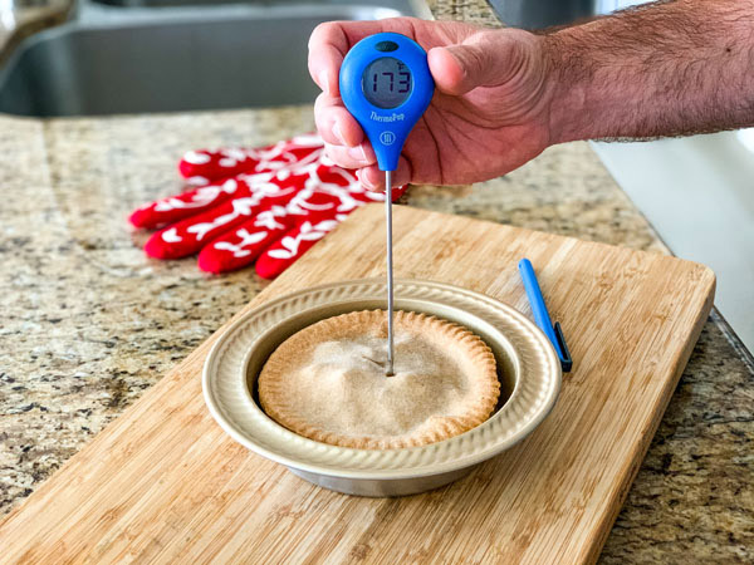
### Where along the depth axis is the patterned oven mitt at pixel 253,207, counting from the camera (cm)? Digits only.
93.2

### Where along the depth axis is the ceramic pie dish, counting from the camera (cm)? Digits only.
57.8

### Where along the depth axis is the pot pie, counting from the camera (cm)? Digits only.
63.8

